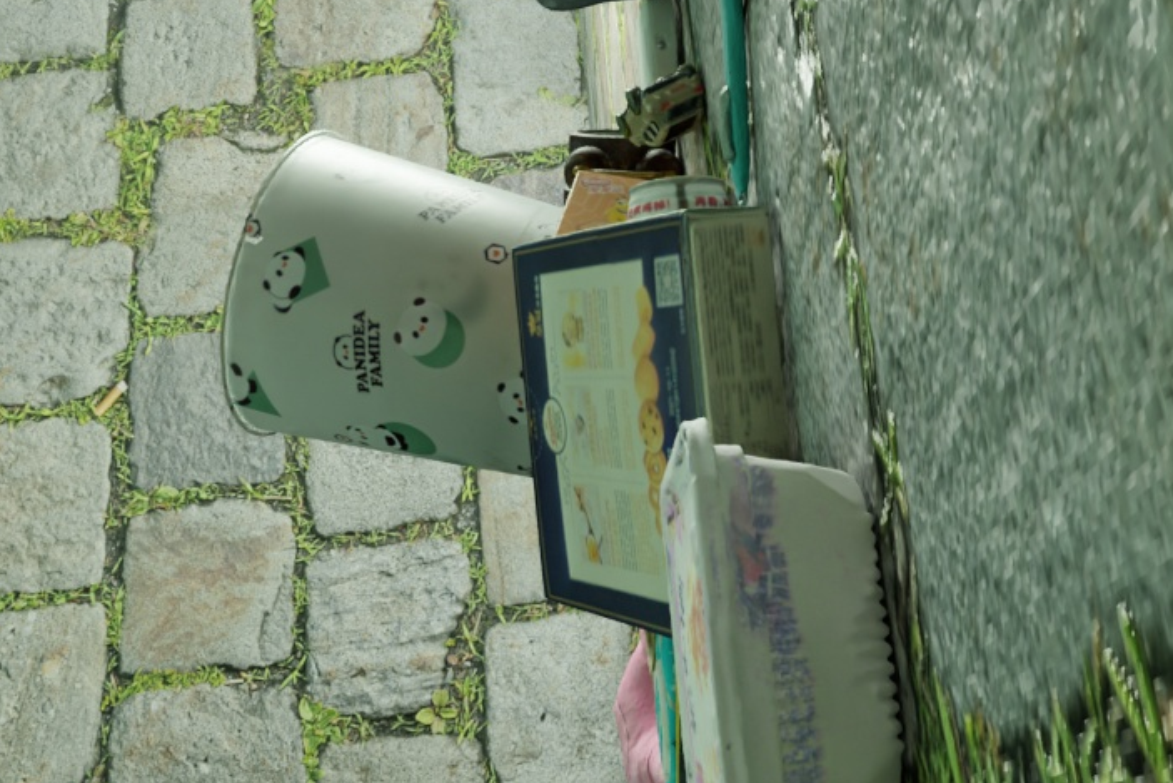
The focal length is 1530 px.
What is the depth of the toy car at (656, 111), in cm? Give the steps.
Endpoints: (619, 128), (705, 87)
True size ≈ 5.5 cm
Size in the image = √((705 - 619)² + (128 - 87)²) = 95 px
Distance = focal length · true size / size in the image = 1530 · 5.5 / 95 = 88.6 cm
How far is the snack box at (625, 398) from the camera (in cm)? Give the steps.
Endpoints: (636, 221), (674, 633)
True size ≈ 18.8 cm
Size in the image = √((674 - 636)² + (633 - 221)²) = 414 px
Distance = focal length · true size / size in the image = 1530 · 18.8 / 414 = 69.5 cm
